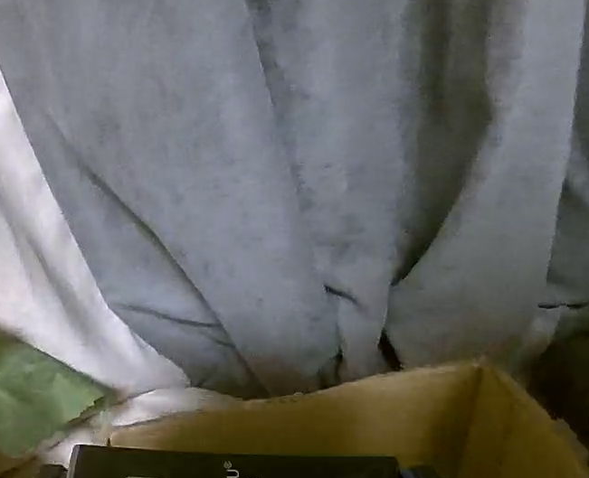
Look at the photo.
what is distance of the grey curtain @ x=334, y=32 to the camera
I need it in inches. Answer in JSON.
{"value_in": 10.4}
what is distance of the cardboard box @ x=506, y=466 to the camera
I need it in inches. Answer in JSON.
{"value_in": 11.8}
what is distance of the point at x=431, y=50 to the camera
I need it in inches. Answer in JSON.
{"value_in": 12.0}
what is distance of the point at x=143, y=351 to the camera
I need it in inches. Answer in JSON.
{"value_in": 15.7}
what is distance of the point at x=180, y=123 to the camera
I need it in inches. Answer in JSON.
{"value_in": 10.1}
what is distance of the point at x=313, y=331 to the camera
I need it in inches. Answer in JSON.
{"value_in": 13.9}
